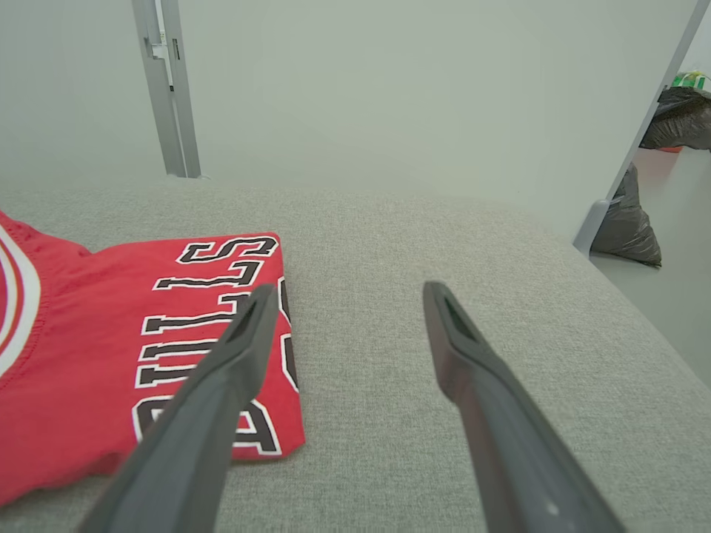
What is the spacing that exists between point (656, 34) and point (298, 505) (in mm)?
988

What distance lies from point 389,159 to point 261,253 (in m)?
0.608

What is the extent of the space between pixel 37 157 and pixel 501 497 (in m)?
1.014

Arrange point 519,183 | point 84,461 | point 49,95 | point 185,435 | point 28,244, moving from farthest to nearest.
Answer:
1. point 519,183
2. point 49,95
3. point 28,244
4. point 84,461
5. point 185,435

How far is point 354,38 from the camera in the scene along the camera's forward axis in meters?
0.667

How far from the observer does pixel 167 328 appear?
20.3 centimetres

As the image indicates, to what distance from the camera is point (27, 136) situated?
706 millimetres

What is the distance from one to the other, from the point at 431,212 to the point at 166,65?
1.936ft

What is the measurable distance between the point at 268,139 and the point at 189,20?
9.73 inches

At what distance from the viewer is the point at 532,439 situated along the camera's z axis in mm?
64

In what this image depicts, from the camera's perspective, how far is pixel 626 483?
0.201m

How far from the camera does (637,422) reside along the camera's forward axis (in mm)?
233

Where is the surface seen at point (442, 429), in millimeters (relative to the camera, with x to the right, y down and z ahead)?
(49, 93, 209)

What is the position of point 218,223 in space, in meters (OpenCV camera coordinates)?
(-0.134, -0.042, 0.351)

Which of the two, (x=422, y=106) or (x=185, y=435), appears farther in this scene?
(x=422, y=106)

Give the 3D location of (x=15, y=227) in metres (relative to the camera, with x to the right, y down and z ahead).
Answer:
(-0.234, -0.027, 0.233)

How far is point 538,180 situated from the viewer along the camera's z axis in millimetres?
863

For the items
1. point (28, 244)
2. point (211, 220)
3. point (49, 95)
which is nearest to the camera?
point (28, 244)

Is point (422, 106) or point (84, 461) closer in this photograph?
point (84, 461)

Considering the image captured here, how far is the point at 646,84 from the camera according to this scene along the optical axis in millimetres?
755

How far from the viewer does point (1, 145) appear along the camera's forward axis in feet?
2.334

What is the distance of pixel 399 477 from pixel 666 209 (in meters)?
1.983

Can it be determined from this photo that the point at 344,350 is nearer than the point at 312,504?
No
